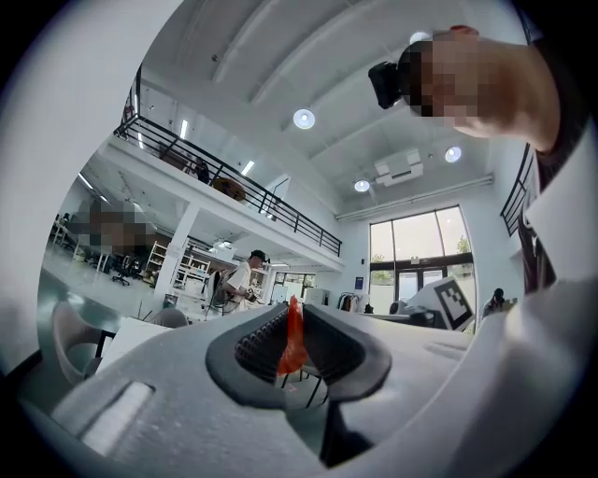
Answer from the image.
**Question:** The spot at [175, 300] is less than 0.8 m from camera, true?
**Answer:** No.

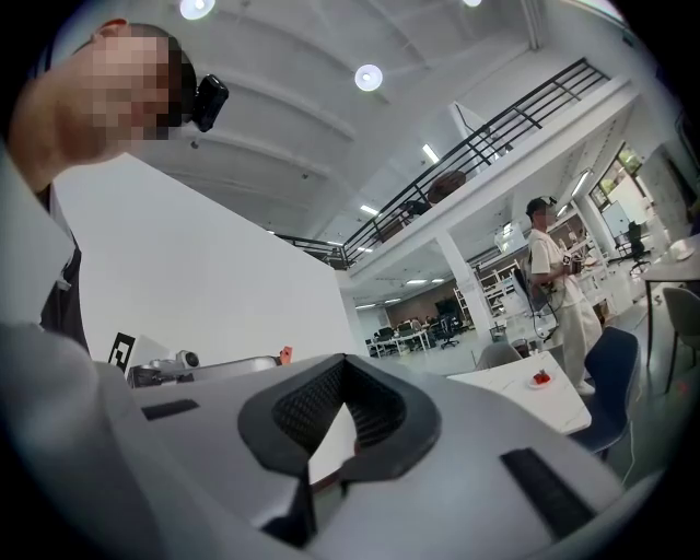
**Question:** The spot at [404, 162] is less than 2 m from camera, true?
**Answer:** No.

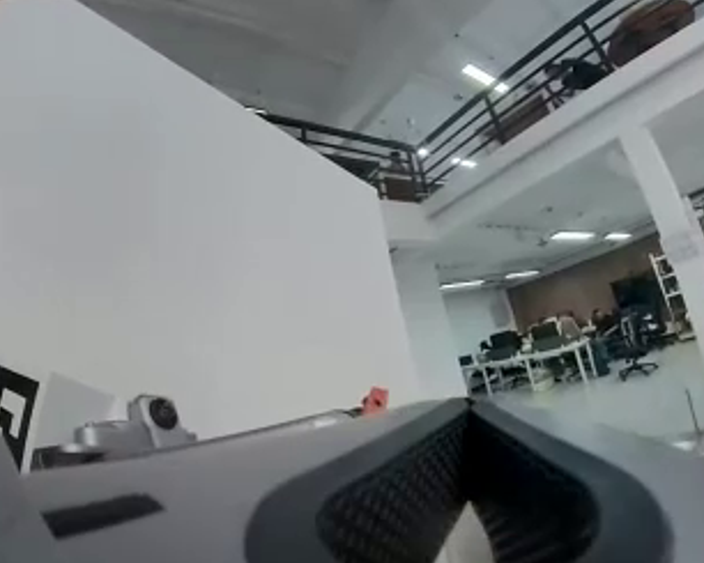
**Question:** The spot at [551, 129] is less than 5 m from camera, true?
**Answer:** Yes.

